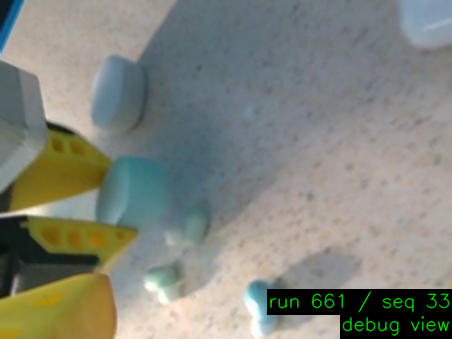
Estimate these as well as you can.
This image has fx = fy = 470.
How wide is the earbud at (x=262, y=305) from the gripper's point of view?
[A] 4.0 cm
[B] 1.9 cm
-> B
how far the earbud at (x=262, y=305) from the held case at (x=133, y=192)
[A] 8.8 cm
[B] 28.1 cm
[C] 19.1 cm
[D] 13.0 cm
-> A
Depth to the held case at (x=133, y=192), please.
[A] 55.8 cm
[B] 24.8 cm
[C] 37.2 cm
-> B
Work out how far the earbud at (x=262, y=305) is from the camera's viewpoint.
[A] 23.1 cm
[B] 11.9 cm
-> A
